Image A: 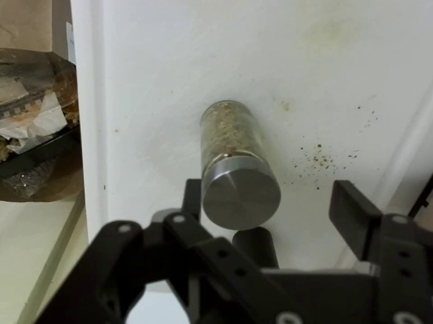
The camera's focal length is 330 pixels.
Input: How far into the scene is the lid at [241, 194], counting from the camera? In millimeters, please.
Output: 181
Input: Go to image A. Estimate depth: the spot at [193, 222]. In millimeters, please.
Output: 119
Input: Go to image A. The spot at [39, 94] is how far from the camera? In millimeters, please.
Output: 470
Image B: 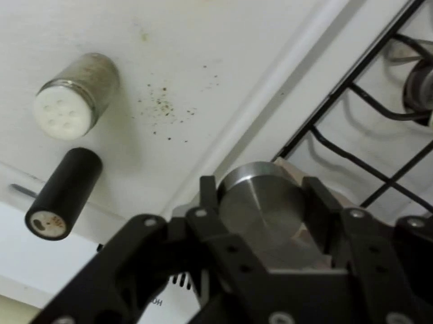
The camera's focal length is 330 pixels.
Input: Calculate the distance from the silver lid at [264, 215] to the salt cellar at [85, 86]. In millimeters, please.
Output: 154
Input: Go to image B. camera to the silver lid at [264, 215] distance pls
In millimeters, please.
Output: 158
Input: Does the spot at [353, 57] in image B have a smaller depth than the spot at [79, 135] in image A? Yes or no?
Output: yes
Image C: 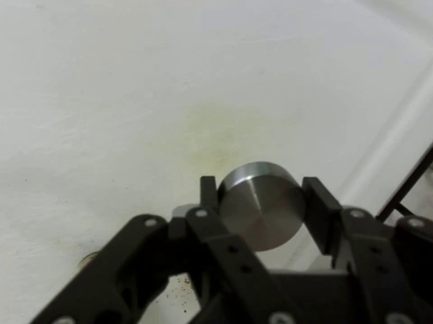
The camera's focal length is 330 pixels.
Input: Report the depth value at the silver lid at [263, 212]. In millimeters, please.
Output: 157
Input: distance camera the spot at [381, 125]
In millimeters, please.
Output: 219
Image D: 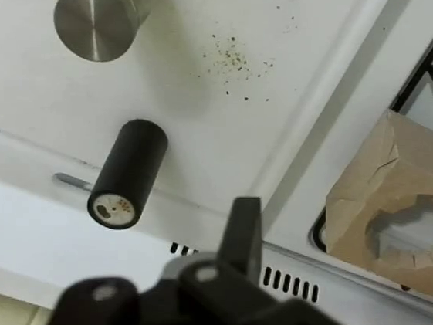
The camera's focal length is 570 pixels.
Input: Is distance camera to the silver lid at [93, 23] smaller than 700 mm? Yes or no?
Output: yes
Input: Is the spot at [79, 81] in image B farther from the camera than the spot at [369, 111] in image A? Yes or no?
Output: no
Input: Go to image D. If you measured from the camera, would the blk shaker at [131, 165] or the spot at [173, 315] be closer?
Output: spot at [173, 315]
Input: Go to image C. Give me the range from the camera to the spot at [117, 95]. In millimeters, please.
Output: 183
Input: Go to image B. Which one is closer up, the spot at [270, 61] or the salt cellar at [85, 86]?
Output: salt cellar at [85, 86]
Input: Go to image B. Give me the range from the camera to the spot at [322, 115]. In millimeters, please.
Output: 389
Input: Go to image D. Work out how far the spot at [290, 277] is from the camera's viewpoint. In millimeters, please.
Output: 599
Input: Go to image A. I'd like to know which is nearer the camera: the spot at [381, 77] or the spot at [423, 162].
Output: spot at [381, 77]
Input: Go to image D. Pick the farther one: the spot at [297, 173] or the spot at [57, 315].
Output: spot at [297, 173]
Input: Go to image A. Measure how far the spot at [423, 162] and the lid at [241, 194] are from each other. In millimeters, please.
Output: 261
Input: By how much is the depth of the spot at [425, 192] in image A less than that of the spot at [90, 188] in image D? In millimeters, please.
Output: 166
